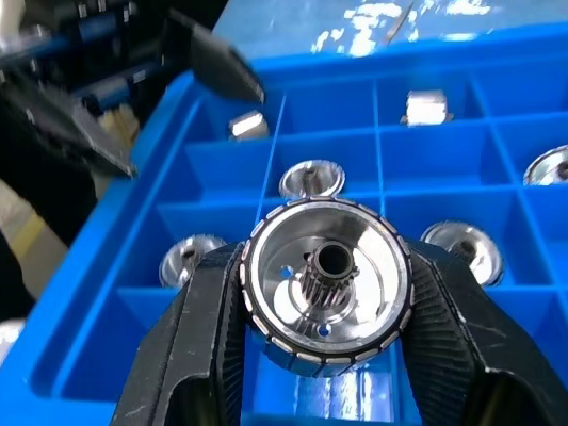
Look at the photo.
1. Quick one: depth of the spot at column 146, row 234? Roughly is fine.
19 cm
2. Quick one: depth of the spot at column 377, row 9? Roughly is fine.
43 cm
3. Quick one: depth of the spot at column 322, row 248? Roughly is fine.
8 cm
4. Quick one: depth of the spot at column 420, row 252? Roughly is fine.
9 cm
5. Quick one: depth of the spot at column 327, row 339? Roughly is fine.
8 cm
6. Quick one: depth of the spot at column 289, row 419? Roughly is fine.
11 cm
